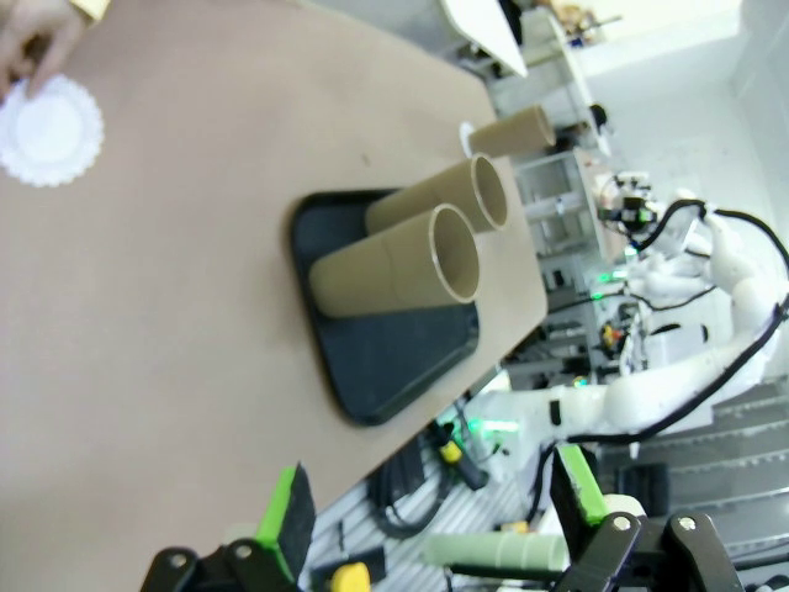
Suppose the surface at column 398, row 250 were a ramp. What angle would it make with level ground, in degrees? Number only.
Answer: 85
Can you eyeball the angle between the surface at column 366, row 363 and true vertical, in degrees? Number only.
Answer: 90
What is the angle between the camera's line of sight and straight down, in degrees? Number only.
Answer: 53
